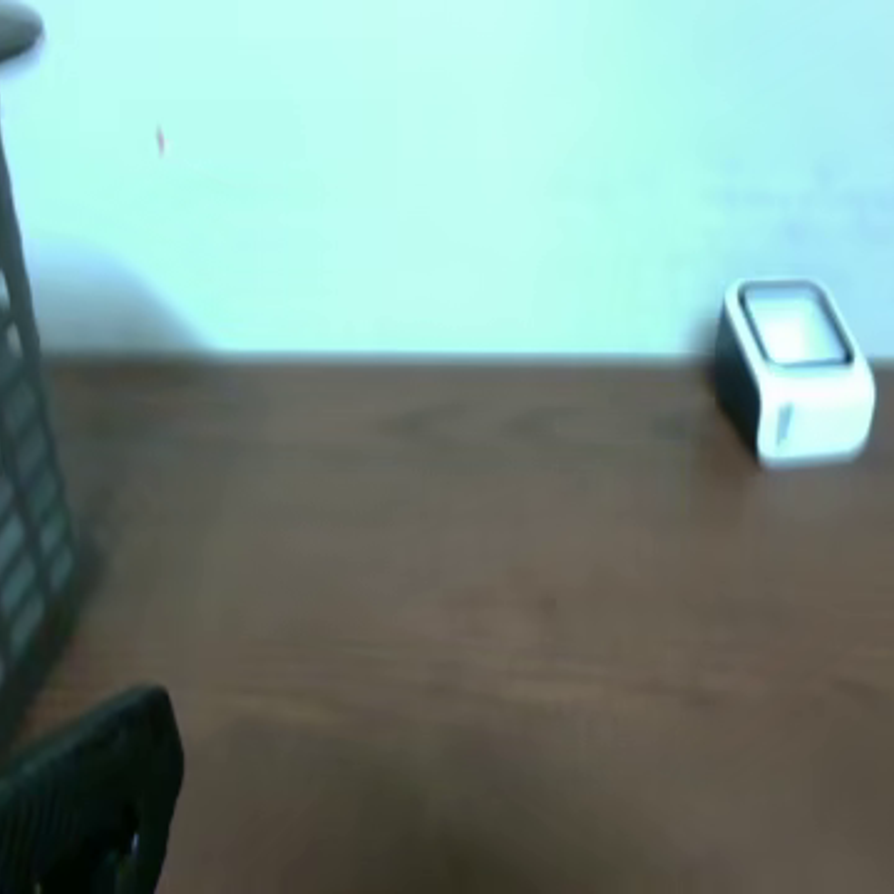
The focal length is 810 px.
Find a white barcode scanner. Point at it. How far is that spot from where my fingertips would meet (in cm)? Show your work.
Where the fingertips would meet: pixel (554, 734), depth ≈ 9.5 cm
White barcode scanner: pixel (793, 373), depth ≈ 55.2 cm
Ahead = object depth - fingertip depth = 55.2 - 9.5 = 45.7 cm
Right of the fingertips ≈ 15.9 cm
Down from the fingertips ≈ -8.5 cm
Distance = sqrt(ahead^2 + right^2 + down^2) = sqrt(45.7^2 + 15.9^2 + (-8.5)^2) = 49.1 cm
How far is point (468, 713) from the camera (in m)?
0.395
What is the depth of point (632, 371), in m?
0.669
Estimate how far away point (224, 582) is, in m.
0.455
